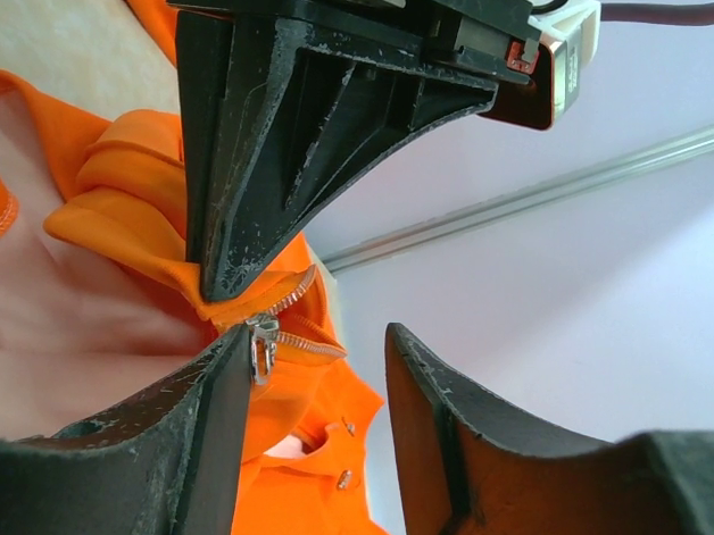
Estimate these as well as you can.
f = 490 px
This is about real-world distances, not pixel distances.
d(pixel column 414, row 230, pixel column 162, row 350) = 63.7 centimeters.
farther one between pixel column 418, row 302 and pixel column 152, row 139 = Pixel column 418, row 302.
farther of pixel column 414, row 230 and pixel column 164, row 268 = Pixel column 414, row 230.
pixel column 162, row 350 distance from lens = 29.2 centimeters.
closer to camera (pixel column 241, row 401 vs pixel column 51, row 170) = Pixel column 241, row 401.
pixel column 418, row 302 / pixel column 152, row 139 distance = 65.7 centimeters.
